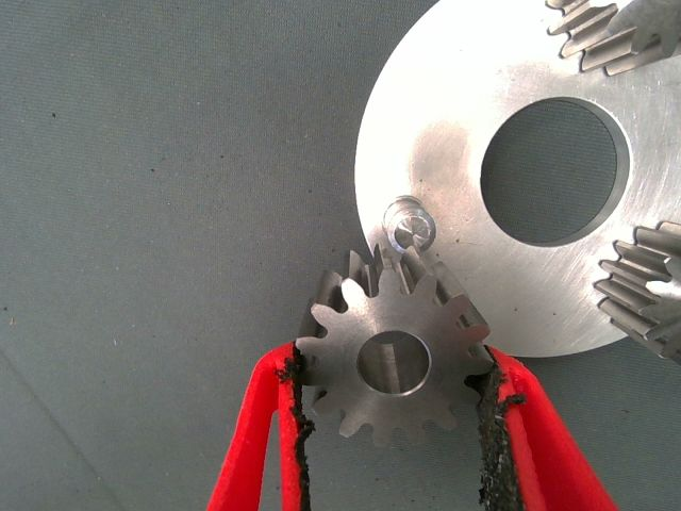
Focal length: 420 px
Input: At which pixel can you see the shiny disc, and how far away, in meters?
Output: x=452, y=161, 0.149 meters
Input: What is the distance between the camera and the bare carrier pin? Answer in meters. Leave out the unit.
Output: 0.143
